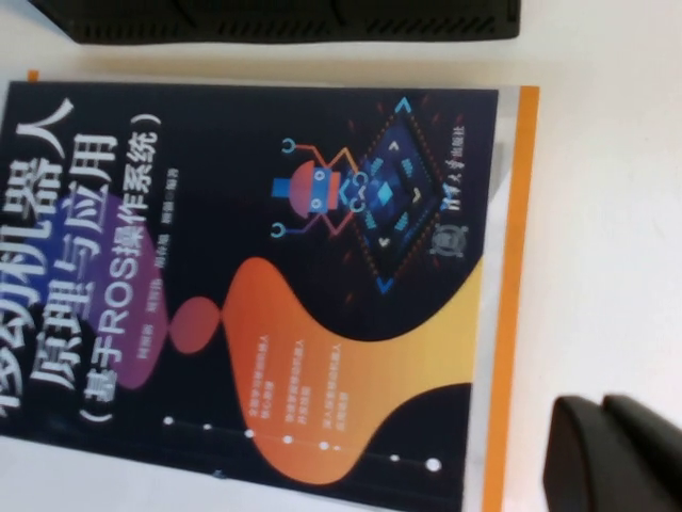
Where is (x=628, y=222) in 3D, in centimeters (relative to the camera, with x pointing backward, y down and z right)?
(-26.4, -1.9, 11.8)

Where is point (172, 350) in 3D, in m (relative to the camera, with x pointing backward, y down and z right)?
(-0.263, 0.033, -0.067)

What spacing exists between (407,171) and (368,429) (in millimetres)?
98

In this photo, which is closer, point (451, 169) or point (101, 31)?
point (451, 169)

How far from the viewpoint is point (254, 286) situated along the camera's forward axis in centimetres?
25.7

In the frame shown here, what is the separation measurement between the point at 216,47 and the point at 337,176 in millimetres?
122

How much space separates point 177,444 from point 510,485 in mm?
134

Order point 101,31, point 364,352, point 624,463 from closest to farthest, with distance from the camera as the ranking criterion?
point 624,463
point 364,352
point 101,31

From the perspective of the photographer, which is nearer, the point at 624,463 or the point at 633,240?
the point at 624,463

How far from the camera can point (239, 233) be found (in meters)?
0.262

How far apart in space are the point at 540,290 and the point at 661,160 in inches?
2.80

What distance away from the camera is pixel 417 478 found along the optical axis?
0.230m

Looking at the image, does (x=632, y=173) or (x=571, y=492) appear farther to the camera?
(x=632, y=173)

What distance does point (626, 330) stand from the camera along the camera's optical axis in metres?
0.258

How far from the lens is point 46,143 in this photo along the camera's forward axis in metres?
0.295

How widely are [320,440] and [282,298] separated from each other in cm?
5.6

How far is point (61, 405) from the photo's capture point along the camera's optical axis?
0.273 meters

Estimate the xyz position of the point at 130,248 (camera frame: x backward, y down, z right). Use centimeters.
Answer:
(-27.5, -0.9, -8.8)

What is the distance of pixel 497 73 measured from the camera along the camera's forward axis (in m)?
0.288

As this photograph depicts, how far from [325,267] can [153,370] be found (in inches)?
3.26

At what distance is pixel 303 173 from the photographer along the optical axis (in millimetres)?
259

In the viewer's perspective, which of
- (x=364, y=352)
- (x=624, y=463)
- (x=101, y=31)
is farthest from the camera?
(x=101, y=31)

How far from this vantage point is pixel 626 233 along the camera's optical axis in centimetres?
26.4
